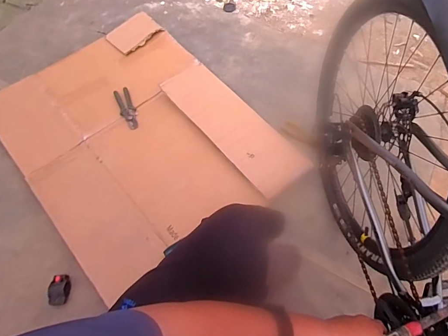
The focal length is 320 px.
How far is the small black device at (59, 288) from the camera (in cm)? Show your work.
Edges: (59, 274), (59, 306)
Actual size: about 8.4 cm
Size in the image = 306 - 274 = 32 px
Depth = focal length * actual size / size in the image = 320 * 8.4 / 32 = 84.0 cm
